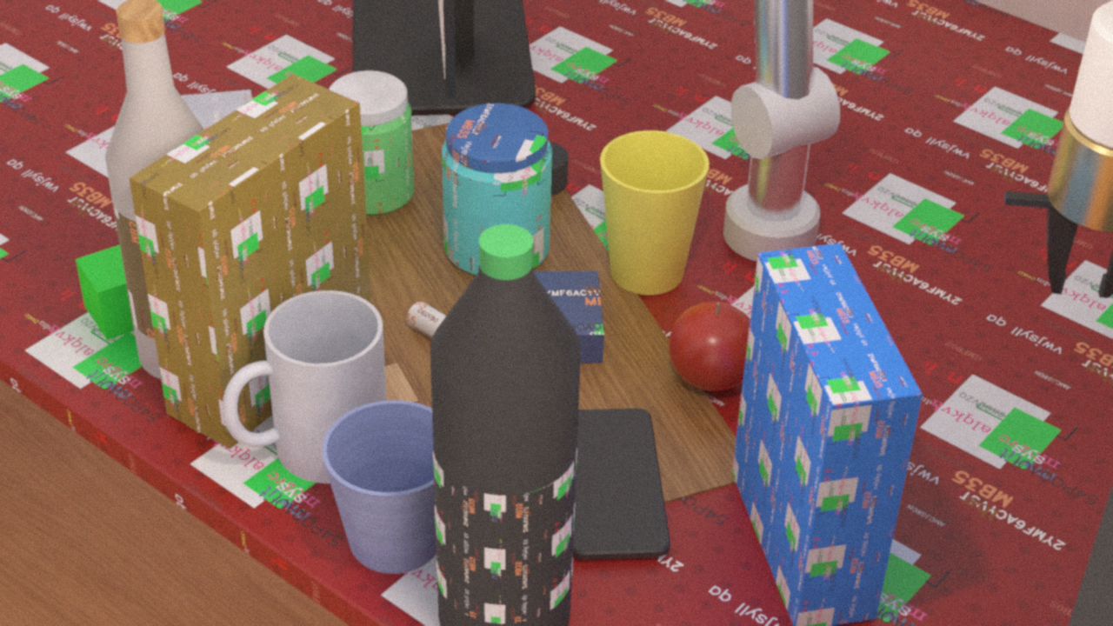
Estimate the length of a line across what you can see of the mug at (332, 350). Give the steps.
Physical size ≈ 12.1 cm
Endpoints: (276, 443), (363, 299)
Apparent size = sqrt((363 - 276)^2 + (443 - 299)^2) = 168 px
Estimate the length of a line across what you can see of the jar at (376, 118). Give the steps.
Physical size ≈ 11.7 cm
Endpoints: (362, 71), (402, 205)
Apparent size = sqrt((402 - 362)^2 + (205 - 71)^2) = 140 px
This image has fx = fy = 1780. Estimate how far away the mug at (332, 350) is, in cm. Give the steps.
Depth = focal length * physical size / apparent size = 1780 * 12.1 / 168 = 128.2 cm
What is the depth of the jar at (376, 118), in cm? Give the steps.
Depth = focal length * physical size / apparent size = 1780 * 11.7 / 140 = 148.8 cm
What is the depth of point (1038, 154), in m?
1.61
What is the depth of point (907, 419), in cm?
106.6
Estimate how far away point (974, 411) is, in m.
1.35
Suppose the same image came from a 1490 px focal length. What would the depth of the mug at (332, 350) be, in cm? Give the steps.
Depth = focal length * physical size / apparent size = 1490 * 12.1 / 168 = 107.3 cm
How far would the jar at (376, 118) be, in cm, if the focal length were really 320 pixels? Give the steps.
Depth = focal length * physical size / apparent size = 320 * 11.7 / 140 = 26.7 cm
